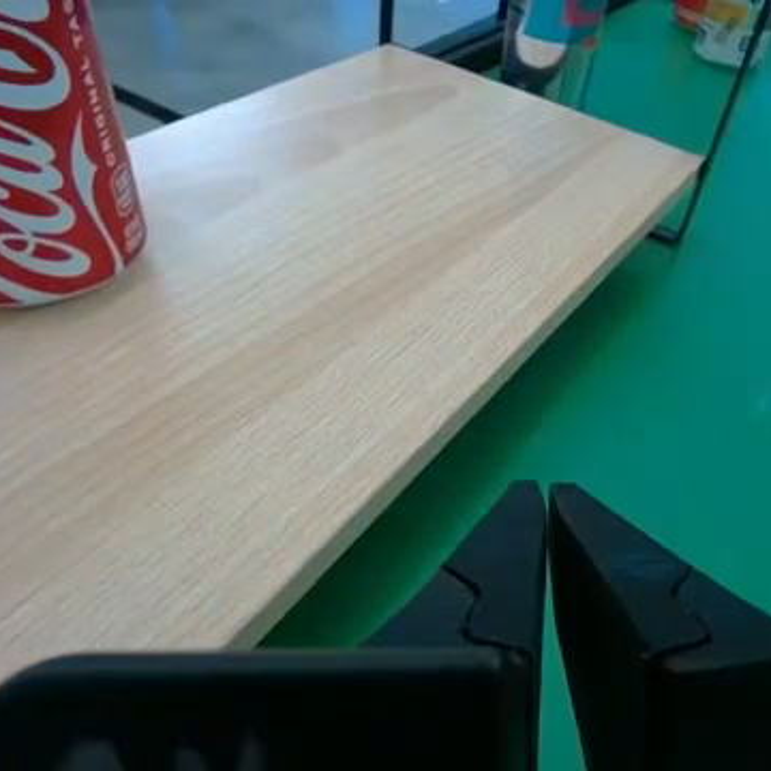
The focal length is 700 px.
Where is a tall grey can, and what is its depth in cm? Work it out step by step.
Location: (562, 41)
Edges: (504, 38), (595, 55)
Size in pixels = sqrt((595 - 504)^2 + (55 - 38)^2) = 93 px
Real size ≈ 5.3 cm
Distance from the camera = focal length * real size / size in pixels = 700 * 5.3 / 93 = 39.9 cm
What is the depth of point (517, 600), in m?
0.067
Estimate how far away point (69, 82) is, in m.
0.174
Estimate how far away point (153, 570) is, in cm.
15.3
